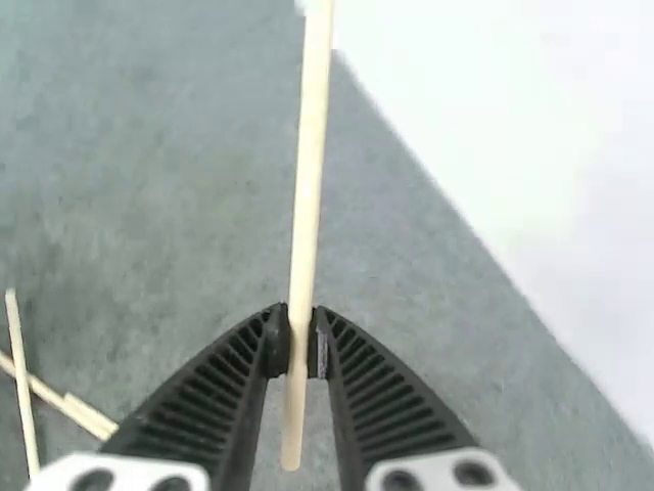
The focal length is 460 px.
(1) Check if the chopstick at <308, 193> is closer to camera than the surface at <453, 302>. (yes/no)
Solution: Yes
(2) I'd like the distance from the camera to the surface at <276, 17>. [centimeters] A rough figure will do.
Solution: 53 cm
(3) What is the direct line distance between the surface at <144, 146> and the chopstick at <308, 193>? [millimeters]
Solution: 335 mm
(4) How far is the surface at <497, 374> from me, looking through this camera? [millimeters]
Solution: 440 mm
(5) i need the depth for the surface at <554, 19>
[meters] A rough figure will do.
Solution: 0.36 m
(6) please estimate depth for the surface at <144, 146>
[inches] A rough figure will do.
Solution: 16 in
